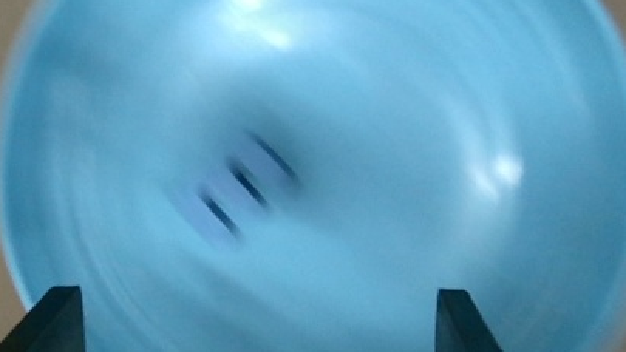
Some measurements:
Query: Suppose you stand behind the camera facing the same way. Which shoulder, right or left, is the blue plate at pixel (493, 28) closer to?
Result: right
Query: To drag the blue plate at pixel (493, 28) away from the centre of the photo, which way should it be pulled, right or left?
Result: right
